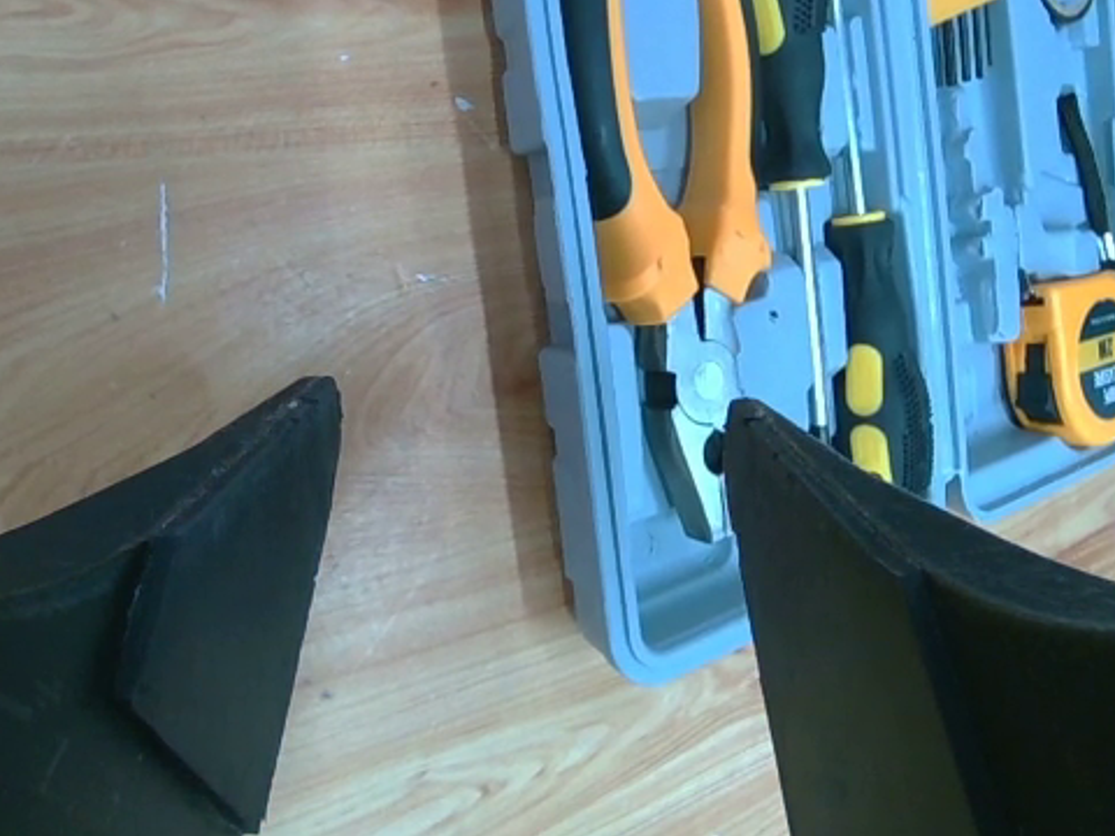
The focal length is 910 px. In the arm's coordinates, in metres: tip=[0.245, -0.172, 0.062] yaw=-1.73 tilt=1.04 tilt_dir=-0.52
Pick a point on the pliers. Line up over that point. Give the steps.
Pliers: pixel (681, 263)
Spot straight below the gripper: (400, 393)
Error right in the picture ≈ 0.056 m
Error up in the picture ≈ 0.030 m
Picture right, in the arm's axes = (cos(yaw), sin(yaw)) = (cos(-1.73), sin(-1.73)) = (-0.159, -0.987)
Picture up, in the arm's axes = (-sin(yaw), cos(yaw)) = (0.987, -0.159)
Move = error right * picture right + error up * picture up = 0.056 * (-0.159, -0.987) + 0.030 * (0.987, -0.159) = (0.021, -0.060) m
Goal = tip + move = (0.245, -0.172) + (0.021, -0.060) = (0.266, -0.232) m
Distance to move = sqrt(0.021^2 + (-0.060)^2) = 0.064 m
Already lined up (within 0.02 m)? 0.064 >= 0.02, so no
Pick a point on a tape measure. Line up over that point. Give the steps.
Tape measure: pixel (1078, 358)
Spot straight below the gripper: (400, 393)
Error right in the picture ≈ 0.225 m
Error up in the picture ≈ 0.013 m
Picture right, in the arm's axes = (cos(yaw), sin(yaw)) = (cos(-1.73), sin(-1.73)) = (-0.159, -0.987)
Picture up, in the arm's axes = (-sin(yaw), cos(yaw)) = (0.987, -0.159)
Move = error right * picture right + error up * picture up = 0.225 * (-0.159, -0.987) + 0.013 * (0.987, -0.159) = (-0.023, -0.224) m
Goal = tip + move = (0.245, -0.172) + (-0.023, -0.224) = (0.222, -0.396) m
Distance to move = sqrt((-0.023)^2 + (-0.224)^2) = 0.225 m
Already lined up (within 0.02 m)? 0.225 >= 0.02, so no
